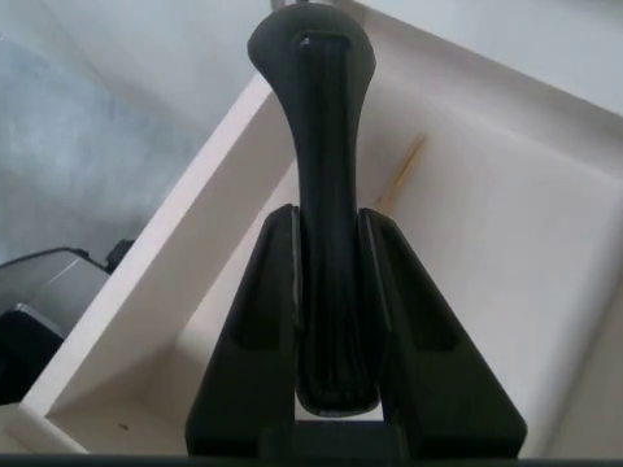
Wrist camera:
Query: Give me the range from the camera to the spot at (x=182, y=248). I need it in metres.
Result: 0.296 metres
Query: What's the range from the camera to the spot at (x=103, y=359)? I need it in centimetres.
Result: 27.4 centimetres
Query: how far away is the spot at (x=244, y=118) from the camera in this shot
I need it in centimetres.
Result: 29.0 centimetres
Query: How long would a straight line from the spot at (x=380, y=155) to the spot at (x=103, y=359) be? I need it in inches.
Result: 11.9 inches
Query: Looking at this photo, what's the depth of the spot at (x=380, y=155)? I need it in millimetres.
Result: 424 millimetres
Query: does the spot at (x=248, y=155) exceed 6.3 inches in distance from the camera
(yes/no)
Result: yes
